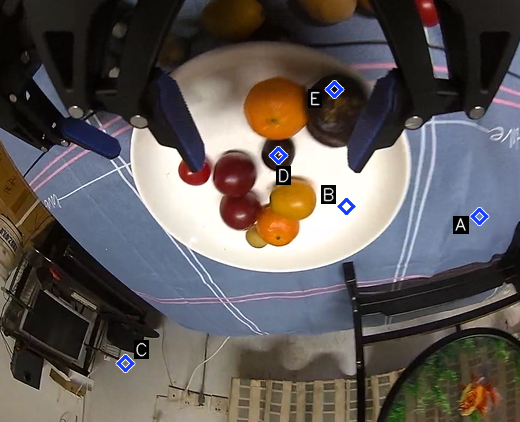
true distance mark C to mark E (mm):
1550
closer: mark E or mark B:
mark E
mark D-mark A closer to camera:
mark D
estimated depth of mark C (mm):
1018
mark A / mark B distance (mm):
203
